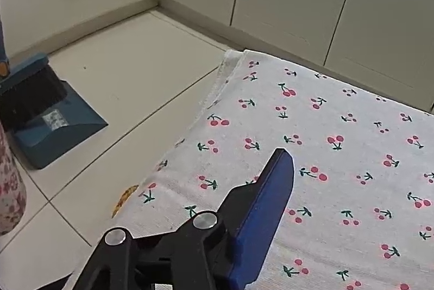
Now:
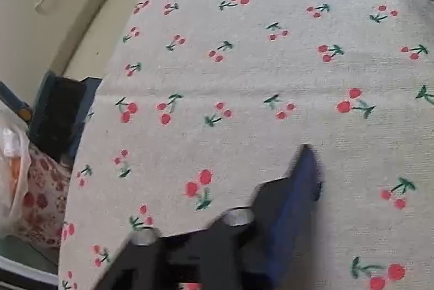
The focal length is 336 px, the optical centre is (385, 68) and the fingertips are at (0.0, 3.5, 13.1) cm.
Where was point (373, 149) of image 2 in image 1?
out of view
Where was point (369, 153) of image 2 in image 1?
out of view
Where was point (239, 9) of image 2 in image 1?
[318, 183]
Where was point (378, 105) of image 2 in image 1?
out of view
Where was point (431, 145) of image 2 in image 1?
out of view
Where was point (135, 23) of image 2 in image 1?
[213, 136]
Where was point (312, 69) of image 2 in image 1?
[374, 260]
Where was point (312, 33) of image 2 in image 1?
[376, 231]
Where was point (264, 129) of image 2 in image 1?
out of view
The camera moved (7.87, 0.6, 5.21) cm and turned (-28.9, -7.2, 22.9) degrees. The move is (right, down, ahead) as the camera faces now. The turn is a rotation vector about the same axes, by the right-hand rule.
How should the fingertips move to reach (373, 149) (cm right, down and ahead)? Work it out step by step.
In image 1: out of view, so can't triangulate
Estimated depth ≈ 13.2 cm
Right of the camera = (x − centre x) × depth ÷ focal length = (373 − 385) × 13.2 ÷ 336 = -0.5 cm
Down from the camera = (y − centre y) × depth ÷ focal length = (149 − 68) × 13.2 ÷ 336 = 3.2 cm
From the fingertips = (right, down, depth) − fingertips = (-0.5, 3.2, 13.2) − (0.0, 3.5, 13.1) = (-0.5, -0.3, 0.1) cm
Would the fingertips close on that exact spot? yes
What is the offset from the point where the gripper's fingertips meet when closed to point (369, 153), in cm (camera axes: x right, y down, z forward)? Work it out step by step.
In image 1: out of view, so can't triangulate
Estimated depth ≈ 13.1 cm
Right of the camera = (x − centre x) × depth ÷ focal length = (369 − 385) × 13.1 ÷ 336 = -0.6 cm
Down from the camera = (y − centre y) × depth ÷ focal length = (153 − 68) × 13.1 ÷ 336 = 3.3 cm
From the fingertips = (right, down, depth) − fingertips = (-0.6, 3.3, 13.1) − (0.0, 3.5, 13.1) = (-0.6, -0.2, 0.0) cm
Would the fingertips close on that exact spot? yes
